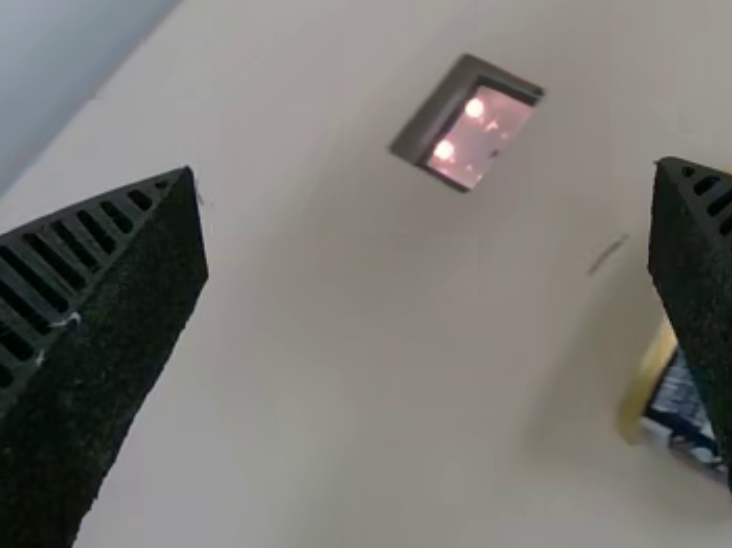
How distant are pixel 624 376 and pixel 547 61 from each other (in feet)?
0.53

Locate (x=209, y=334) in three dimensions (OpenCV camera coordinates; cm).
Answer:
(-7.3, 2.8, 40.4)

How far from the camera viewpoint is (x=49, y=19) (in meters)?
0.50

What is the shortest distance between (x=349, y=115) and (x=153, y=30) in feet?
0.65

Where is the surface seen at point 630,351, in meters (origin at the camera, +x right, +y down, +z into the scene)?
(0.104, 0.031, 0.315)

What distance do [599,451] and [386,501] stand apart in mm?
88

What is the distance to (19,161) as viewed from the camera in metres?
0.54

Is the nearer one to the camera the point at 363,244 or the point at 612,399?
the point at 612,399

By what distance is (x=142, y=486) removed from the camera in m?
0.39

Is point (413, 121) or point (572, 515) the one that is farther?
point (413, 121)

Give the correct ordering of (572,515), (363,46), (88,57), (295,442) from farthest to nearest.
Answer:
1. (88,57)
2. (363,46)
3. (295,442)
4. (572,515)

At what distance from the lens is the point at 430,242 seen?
0.37 m

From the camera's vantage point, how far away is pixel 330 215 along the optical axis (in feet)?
1.32

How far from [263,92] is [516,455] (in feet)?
0.81

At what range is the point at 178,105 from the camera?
1.565ft

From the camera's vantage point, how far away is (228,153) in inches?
17.59

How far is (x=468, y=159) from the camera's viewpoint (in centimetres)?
38.2

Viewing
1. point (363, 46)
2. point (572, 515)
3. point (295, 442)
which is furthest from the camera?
point (363, 46)

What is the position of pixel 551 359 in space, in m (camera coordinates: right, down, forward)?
(0.075, 0.035, 0.328)

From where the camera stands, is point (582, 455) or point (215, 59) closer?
point (582, 455)

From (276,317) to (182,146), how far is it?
0.13 m

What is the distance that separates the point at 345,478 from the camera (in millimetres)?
348

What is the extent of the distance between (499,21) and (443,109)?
0.188 feet
